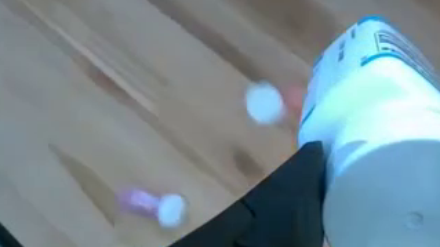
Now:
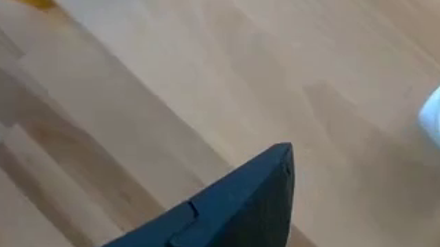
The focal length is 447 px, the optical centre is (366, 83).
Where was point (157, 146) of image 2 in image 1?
out of view
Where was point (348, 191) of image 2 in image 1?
out of view
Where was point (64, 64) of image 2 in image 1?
out of view
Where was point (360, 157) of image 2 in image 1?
out of view
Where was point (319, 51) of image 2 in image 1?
out of view
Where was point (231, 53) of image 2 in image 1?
out of view
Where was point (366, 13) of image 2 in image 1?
out of view
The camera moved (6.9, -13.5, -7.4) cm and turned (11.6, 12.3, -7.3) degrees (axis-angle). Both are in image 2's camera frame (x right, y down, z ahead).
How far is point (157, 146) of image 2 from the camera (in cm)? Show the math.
Same point in image 1: out of view, so can't triangulate
Estimated depth: about 44.2 cm
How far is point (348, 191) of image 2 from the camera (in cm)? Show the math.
Same point in image 1: out of view, so can't triangulate
Estimated depth: about 27.6 cm
